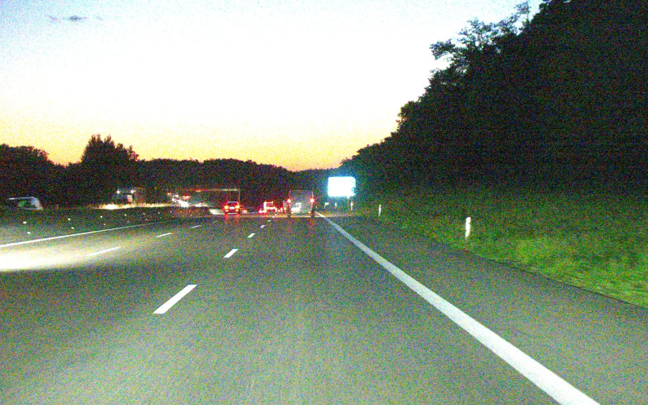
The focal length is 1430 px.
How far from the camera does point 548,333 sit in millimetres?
16705

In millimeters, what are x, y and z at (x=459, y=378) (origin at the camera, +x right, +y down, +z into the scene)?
(1170, 1511, 12341)

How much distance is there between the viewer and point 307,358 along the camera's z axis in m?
13.9

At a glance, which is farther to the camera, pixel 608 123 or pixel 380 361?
pixel 608 123

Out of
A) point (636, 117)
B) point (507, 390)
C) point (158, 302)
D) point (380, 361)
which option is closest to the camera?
point (507, 390)

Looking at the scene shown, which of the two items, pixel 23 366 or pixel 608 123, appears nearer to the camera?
pixel 23 366

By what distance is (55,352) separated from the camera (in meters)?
14.0

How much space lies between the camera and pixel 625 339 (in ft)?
52.8

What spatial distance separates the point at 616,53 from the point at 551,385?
47771mm

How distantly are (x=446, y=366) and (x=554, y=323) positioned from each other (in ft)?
17.6

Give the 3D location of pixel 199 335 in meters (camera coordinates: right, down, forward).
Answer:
(-1.38, 1.47, 15.88)

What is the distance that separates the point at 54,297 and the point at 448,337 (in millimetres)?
7446

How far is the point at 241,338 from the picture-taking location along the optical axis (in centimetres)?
1547

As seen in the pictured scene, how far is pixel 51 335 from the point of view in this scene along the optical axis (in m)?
15.5

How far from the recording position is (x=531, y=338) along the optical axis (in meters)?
15.9

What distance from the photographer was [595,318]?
62.7ft

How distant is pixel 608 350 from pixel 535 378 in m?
2.78

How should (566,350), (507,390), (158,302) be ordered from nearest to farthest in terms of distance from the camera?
1. (507,390)
2. (566,350)
3. (158,302)

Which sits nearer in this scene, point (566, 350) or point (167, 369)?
point (167, 369)

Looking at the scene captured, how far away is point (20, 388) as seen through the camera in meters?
11.3

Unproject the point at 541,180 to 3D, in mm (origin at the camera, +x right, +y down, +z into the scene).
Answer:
(10595, -1072, 69548)

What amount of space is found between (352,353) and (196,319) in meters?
4.24

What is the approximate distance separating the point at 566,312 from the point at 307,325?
178 inches
